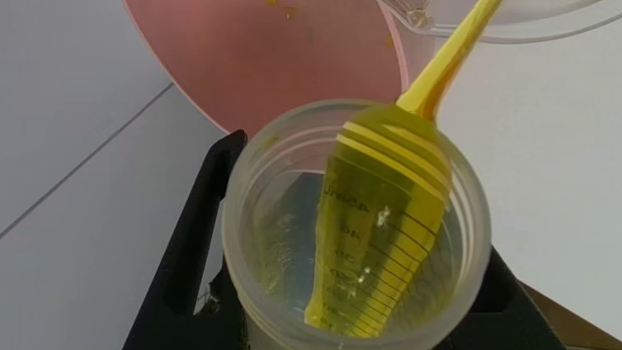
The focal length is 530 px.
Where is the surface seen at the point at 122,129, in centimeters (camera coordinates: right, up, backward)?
(-14.7, 3.6, -40.4)

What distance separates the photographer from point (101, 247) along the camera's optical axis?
46.5 centimetres

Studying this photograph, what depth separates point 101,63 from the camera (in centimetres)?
34.6

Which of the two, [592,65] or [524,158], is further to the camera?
[524,158]

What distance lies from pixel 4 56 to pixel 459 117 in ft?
0.820

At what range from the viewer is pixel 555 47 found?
231 mm

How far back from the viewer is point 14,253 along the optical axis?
1.202ft

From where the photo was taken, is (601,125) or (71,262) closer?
(601,125)

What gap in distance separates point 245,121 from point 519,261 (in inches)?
7.81

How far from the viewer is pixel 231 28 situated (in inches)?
10.93

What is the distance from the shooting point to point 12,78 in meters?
0.291

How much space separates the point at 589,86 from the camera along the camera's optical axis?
0.235m

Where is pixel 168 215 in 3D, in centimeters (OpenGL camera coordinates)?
(-15.0, -4.3, -55.2)

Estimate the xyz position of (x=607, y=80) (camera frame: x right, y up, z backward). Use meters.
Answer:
(0.123, 0.039, -0.228)

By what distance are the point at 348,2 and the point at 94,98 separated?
19.9cm

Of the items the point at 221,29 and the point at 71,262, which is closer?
the point at 221,29

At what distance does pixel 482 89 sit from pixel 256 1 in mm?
123

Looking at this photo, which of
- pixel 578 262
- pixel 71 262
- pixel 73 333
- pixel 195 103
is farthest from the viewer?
pixel 73 333

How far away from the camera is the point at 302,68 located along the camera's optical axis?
0.924 feet

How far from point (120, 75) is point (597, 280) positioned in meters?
0.331

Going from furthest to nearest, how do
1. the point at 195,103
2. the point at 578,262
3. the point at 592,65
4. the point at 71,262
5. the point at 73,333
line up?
the point at 73,333 > the point at 71,262 > the point at 578,262 > the point at 195,103 > the point at 592,65

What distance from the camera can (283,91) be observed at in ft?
0.920

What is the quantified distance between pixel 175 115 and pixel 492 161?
27.4 cm
